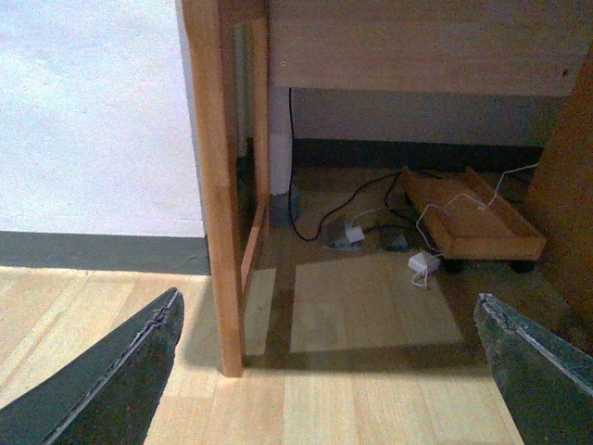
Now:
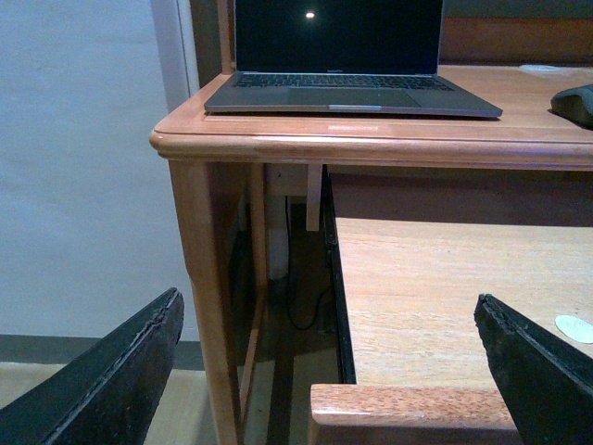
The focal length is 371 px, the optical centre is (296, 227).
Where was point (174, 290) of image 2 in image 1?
on the gripper
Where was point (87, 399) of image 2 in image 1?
on the gripper
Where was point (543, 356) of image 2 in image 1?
on the gripper
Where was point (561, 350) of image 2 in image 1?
on the gripper
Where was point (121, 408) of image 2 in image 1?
on the gripper
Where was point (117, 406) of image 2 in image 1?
on the gripper
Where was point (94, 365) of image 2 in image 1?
on the gripper
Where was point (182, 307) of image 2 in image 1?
on the gripper
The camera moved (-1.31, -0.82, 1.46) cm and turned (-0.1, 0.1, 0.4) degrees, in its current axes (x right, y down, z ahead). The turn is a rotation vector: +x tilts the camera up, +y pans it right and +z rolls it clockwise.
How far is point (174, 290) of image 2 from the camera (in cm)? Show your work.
Match in image 1: it moves with the camera, so can't triangulate
Depth by eye ≈ 10.1 cm
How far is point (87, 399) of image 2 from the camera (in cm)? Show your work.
Match in image 1: it moves with the camera, so can't triangulate
Depth by eye ≈ 6.2 cm
